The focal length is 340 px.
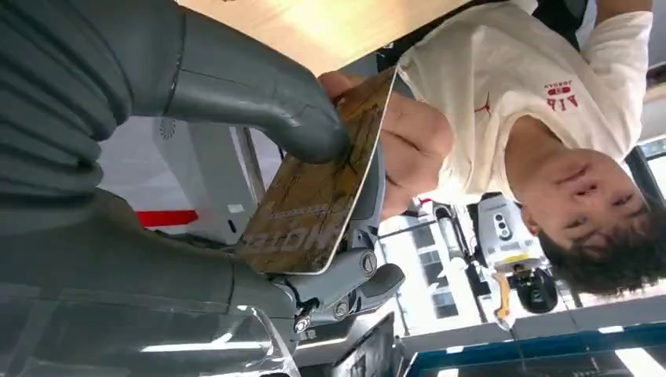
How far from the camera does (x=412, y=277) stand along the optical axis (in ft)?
19.351

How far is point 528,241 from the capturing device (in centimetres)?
162.8
